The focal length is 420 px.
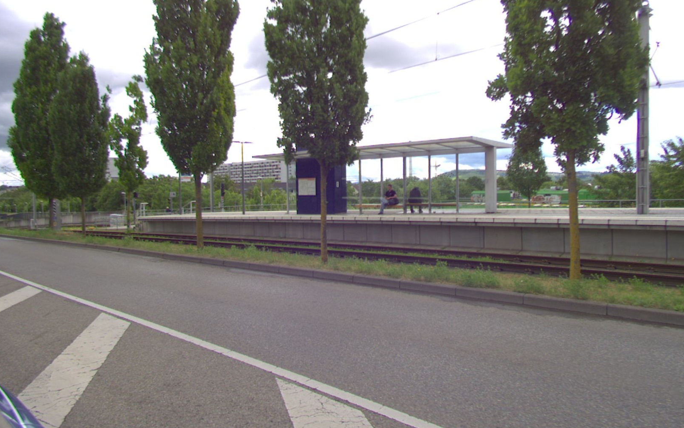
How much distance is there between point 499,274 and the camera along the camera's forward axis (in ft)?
33.4

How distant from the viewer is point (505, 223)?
12570mm

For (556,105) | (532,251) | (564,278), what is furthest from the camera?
(532,251)

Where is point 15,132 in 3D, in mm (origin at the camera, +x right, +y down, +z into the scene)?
(-18575, -4543, 24143)

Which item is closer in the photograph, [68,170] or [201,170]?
[201,170]

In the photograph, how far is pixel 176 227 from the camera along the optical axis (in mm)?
26710

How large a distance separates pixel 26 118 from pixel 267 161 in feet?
46.1

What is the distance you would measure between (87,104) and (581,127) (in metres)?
21.5

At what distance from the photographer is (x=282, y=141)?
32.0ft

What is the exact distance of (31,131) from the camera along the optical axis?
23.3 metres

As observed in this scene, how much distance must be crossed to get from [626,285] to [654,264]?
233 centimetres

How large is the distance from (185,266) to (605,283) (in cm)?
946

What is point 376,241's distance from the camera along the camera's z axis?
54.1 ft

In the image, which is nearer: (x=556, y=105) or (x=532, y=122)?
(x=556, y=105)

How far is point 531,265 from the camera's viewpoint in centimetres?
1130

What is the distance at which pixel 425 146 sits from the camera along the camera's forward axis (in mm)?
15187

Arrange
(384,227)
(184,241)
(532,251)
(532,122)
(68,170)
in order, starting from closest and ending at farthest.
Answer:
1. (532,122)
2. (532,251)
3. (384,227)
4. (68,170)
5. (184,241)

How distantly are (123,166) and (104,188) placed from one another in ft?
17.6

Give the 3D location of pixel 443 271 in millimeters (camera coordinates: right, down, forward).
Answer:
(2631, 1438, 10987)

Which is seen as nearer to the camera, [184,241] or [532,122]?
[532,122]

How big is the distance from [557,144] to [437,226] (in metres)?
7.09

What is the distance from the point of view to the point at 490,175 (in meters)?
15.5

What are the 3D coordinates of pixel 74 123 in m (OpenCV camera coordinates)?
(-12.58, -4.15, 19.94)
